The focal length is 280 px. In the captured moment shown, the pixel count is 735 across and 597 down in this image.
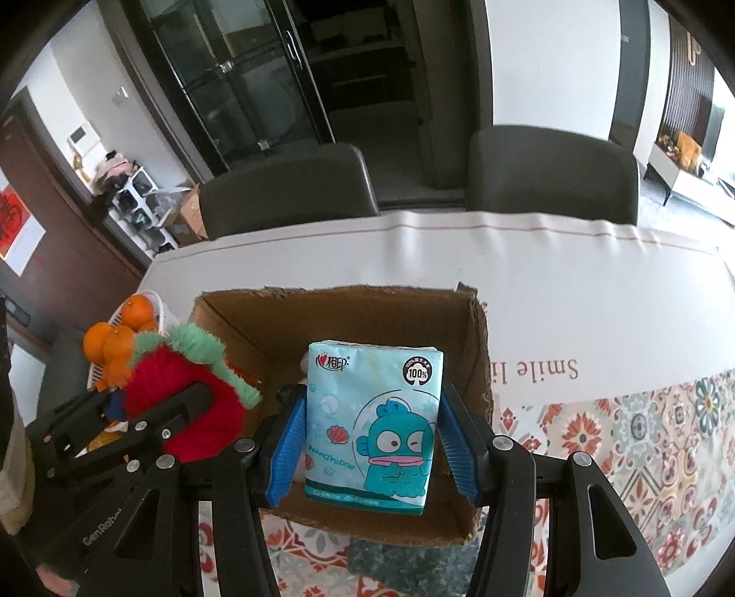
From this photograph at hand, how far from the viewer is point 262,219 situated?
1.606 ft

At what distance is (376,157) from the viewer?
1.815m

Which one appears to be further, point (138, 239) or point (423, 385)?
point (138, 239)

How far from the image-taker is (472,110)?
98.9cm

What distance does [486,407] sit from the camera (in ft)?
0.433

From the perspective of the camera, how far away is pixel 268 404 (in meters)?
0.307

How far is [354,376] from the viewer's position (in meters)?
0.103

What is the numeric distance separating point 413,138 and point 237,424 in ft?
7.544

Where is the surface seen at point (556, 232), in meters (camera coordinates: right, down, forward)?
(0.289, -0.131, 0.359)

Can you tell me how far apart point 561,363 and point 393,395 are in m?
0.270

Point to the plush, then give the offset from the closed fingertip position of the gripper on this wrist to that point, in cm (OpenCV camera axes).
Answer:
[165, 376], offset (-11.2, -0.4, -0.9)

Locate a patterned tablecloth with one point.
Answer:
(643, 436)

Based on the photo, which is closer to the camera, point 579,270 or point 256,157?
point 579,270

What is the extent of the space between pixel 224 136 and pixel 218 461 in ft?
5.419

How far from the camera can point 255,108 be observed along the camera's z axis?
3.322 ft

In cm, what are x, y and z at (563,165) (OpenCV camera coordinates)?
(33.2, -26.1, 35.4)

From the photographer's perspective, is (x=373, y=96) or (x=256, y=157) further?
(x=373, y=96)

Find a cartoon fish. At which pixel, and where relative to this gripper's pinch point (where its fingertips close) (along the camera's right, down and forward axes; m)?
(399, 447), offset (0.010, 0.013, -0.031)

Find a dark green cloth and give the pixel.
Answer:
(409, 565)

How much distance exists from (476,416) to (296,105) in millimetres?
1418

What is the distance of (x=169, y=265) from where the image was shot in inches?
21.24
